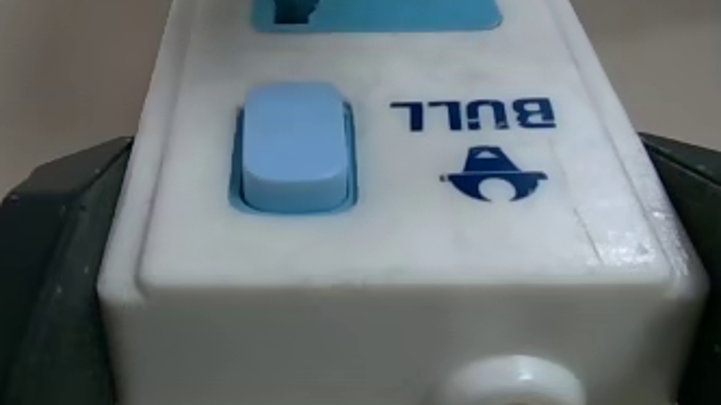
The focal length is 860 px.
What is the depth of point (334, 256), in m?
0.083
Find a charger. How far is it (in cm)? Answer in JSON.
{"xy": [399, 263], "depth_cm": 8.2}
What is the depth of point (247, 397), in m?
0.087
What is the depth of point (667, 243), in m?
0.081
